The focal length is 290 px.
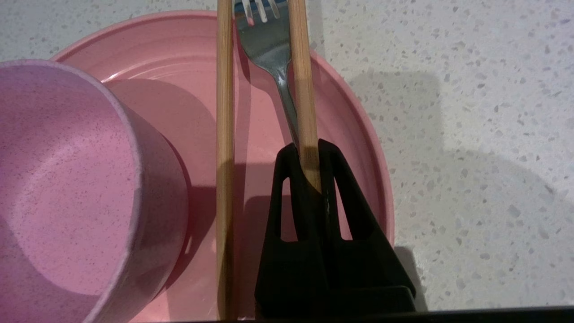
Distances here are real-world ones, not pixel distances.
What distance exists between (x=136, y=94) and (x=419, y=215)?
0.17m

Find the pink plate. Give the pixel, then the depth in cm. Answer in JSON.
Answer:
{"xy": [354, 134], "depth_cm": 14.3}

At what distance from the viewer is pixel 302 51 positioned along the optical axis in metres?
0.13

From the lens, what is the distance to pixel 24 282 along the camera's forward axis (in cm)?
14.2

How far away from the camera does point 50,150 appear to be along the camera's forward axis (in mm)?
153

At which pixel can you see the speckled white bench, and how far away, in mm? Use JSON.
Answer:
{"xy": [470, 112], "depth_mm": 150}

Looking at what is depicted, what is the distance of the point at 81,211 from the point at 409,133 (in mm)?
175

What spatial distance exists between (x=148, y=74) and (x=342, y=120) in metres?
0.12

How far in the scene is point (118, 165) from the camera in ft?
0.51

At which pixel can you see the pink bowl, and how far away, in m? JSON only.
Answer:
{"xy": [71, 180], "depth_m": 0.154}

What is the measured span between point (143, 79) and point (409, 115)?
15.1 centimetres

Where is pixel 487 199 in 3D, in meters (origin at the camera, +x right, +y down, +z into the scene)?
(0.097, 0.016, 0.140)

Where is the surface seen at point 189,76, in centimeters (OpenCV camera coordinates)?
(-5.5, -5.0, 16.6)

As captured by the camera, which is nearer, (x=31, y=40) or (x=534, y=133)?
(x=534, y=133)

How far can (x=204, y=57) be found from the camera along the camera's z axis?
0.542 feet

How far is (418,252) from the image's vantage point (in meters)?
0.14

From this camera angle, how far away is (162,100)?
0.542ft

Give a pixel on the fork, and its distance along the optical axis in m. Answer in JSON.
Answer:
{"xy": [269, 50], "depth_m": 0.140}

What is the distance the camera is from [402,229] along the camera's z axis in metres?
0.14
